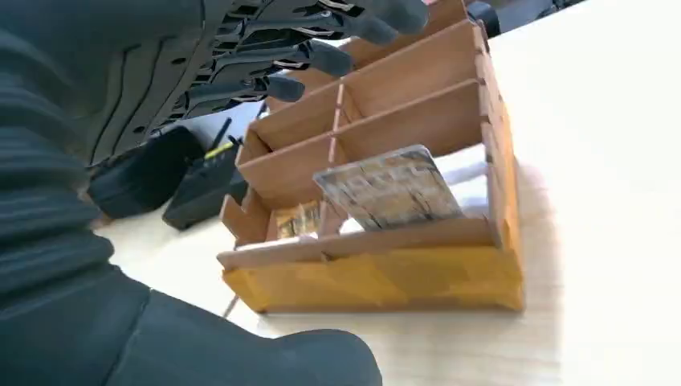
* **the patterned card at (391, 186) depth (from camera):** 15cm
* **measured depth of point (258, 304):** 26cm
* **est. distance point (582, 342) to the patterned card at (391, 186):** 11cm
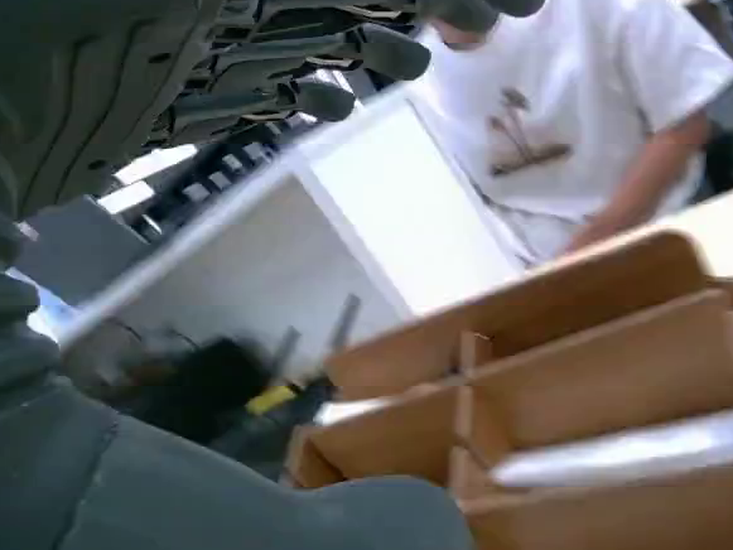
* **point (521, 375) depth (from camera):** 19cm
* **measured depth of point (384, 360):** 25cm
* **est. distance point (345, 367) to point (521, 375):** 9cm
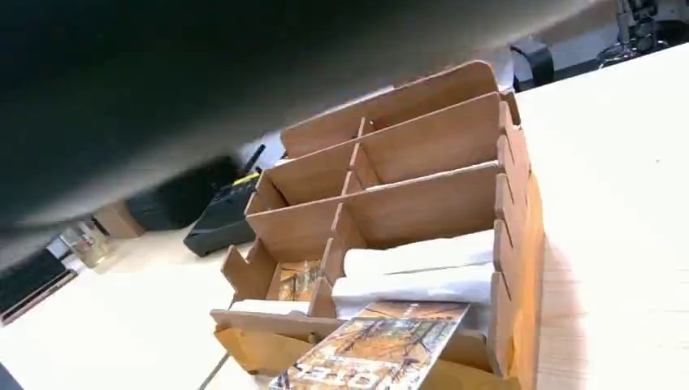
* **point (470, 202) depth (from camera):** 19cm
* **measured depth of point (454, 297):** 16cm
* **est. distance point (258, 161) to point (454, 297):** 55cm
